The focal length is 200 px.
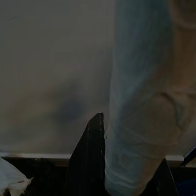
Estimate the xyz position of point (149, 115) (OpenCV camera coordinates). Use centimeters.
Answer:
(1.5, 0.5, 5.6)

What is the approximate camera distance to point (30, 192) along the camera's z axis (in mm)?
625

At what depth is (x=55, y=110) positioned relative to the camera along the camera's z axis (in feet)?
1.68

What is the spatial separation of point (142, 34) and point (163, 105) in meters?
0.02

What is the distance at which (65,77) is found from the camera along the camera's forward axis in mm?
427

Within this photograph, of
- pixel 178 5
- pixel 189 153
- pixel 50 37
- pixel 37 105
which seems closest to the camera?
pixel 178 5

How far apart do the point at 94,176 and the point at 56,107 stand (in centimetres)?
45.2

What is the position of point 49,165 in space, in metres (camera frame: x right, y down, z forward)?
(-0.172, 0.240, 0.692)

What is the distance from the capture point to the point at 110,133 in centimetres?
6.2

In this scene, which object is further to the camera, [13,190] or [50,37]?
[13,190]

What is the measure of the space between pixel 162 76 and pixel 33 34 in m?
0.34

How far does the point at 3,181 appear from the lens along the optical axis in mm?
571

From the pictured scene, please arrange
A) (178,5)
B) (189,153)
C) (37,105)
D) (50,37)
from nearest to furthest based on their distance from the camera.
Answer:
(178,5) → (50,37) → (37,105) → (189,153)

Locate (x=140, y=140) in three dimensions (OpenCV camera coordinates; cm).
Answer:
(1.3, 1.3, 5.9)

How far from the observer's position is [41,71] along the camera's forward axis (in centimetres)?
41.2

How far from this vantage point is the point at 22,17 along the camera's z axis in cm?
31.8

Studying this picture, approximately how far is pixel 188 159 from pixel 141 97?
872 mm

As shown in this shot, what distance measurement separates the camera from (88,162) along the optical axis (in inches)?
2.62

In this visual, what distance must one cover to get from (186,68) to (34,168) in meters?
0.71

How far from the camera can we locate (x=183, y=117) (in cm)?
5.7

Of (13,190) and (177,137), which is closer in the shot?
(177,137)

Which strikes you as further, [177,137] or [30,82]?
[30,82]

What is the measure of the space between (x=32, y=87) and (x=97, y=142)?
0.40 metres
